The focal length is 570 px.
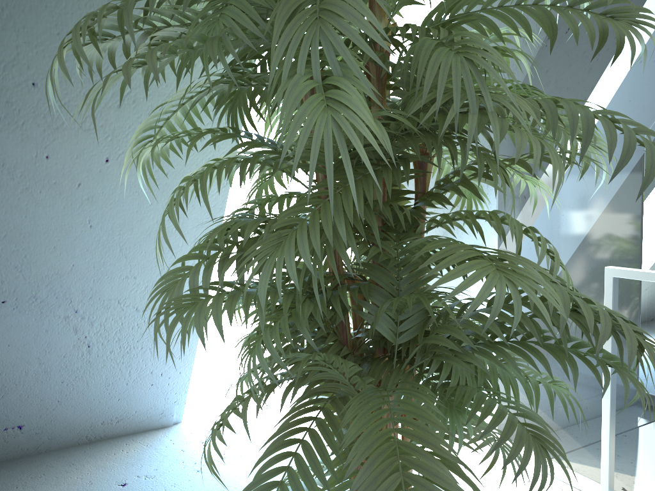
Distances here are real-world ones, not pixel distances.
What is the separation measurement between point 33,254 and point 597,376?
167 cm

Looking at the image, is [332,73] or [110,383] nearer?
[332,73]

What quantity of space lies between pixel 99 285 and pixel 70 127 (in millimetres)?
642

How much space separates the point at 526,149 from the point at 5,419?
7.65ft

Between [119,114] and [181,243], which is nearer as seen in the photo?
[119,114]

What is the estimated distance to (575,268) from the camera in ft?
6.74

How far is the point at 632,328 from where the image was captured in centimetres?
79

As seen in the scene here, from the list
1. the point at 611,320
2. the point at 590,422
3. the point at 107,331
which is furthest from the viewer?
the point at 107,331

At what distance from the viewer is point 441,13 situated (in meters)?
0.97

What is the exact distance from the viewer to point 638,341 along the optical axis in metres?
0.83

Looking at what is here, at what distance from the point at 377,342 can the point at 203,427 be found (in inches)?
78.3

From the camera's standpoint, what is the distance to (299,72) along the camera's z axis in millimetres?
684

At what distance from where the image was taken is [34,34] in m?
1.40

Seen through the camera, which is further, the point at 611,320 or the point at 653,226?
the point at 653,226

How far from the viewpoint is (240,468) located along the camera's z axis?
2325 mm

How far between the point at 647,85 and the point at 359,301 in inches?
54.6

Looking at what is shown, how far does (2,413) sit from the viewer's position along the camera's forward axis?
2246 millimetres

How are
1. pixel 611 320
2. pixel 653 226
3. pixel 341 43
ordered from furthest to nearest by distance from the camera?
1. pixel 653 226
2. pixel 611 320
3. pixel 341 43

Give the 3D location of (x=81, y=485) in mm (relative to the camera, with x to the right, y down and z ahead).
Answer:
(-964, 942, 2224)

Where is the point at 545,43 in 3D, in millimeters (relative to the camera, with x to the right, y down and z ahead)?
(809, -747, 2100)

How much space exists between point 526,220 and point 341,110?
1.77 meters

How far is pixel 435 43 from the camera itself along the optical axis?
2.22ft

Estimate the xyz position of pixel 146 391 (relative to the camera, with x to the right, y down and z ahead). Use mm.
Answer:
(-810, 653, 2533)
